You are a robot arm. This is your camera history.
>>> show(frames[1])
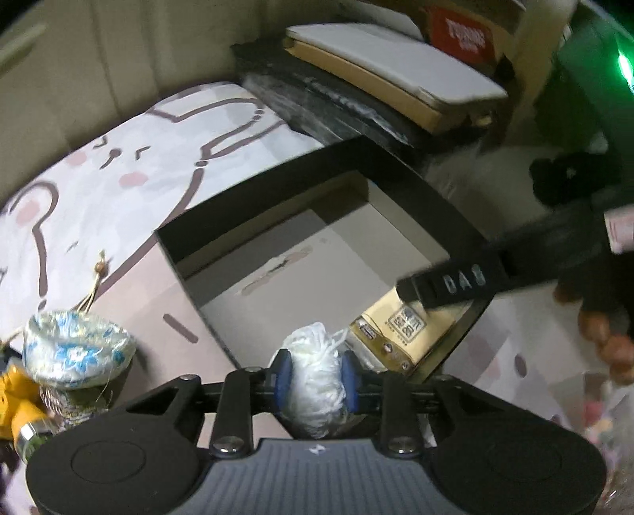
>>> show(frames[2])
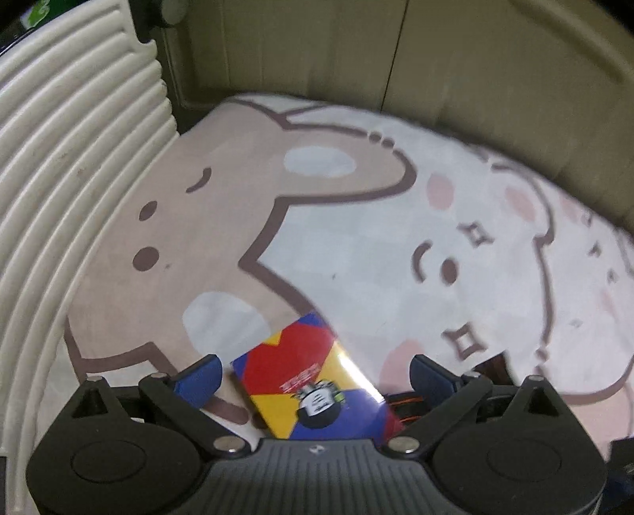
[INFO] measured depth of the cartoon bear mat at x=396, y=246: 0.218 metres.
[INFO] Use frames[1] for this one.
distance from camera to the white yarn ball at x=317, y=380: 0.129 metres.
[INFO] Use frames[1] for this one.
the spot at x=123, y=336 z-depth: 0.172 metres.
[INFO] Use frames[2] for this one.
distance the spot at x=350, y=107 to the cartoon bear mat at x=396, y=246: 0.188 metres.
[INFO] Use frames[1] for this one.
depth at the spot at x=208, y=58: 0.336 metres.
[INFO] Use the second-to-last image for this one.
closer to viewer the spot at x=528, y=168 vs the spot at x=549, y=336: The spot at x=549, y=336.
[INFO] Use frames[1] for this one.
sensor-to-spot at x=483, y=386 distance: 0.220 metres.
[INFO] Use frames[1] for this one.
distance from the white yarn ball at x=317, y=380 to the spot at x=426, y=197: 0.181 metres.
